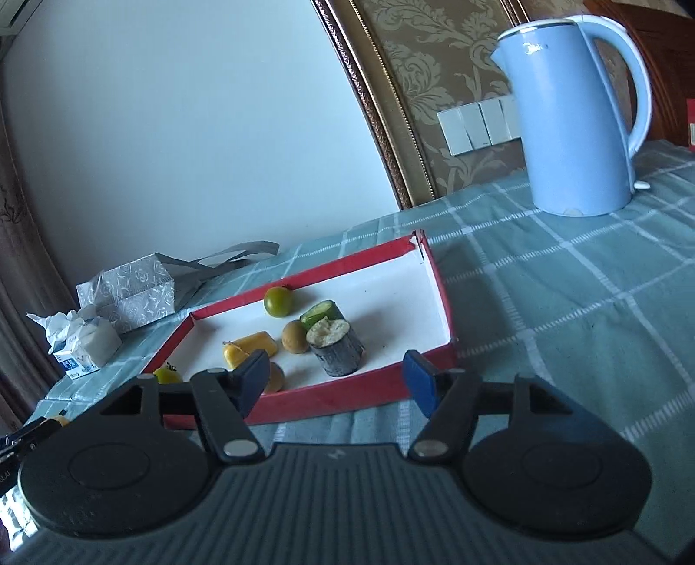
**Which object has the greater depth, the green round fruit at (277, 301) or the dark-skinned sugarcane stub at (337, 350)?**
Probably the green round fruit.

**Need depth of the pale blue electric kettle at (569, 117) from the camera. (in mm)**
Close to 251 mm.

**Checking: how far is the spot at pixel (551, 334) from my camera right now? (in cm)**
18.1 cm.

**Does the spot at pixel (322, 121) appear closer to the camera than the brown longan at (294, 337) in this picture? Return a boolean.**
False

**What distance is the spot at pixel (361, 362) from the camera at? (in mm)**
It's about 241 mm away.

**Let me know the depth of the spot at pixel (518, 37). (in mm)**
Looks like 242 mm.

